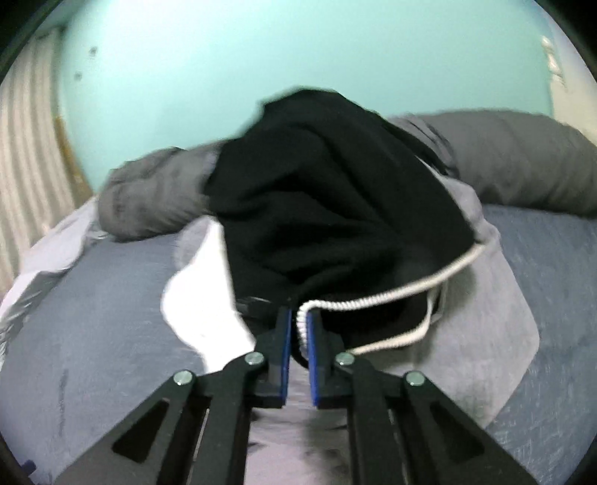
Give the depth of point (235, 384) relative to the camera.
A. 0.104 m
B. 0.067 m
B. 0.067 m
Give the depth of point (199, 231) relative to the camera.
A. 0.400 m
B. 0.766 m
A. 0.400 m
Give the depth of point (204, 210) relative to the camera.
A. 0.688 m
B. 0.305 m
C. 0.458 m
C. 0.458 m
